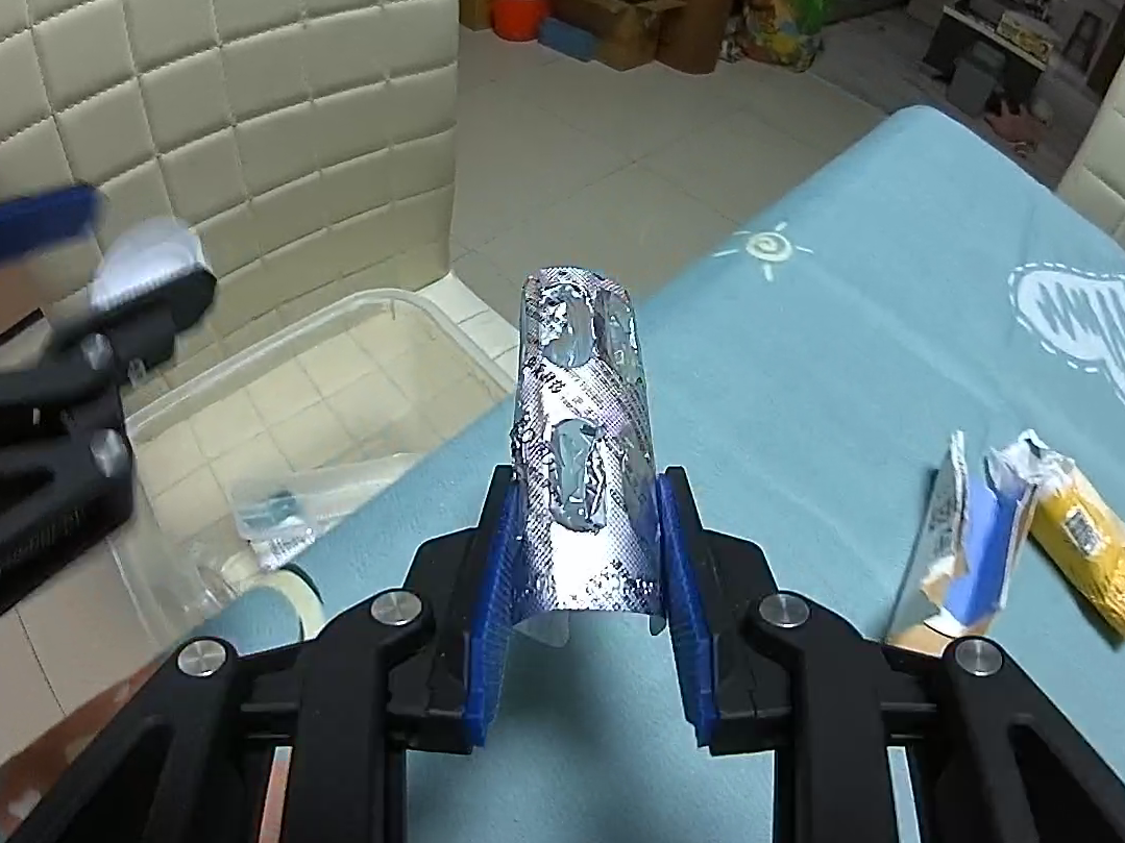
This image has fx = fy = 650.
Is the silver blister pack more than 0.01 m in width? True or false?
true
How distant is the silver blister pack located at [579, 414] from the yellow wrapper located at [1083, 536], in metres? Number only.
0.218
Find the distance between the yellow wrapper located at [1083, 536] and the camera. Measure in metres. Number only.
0.187
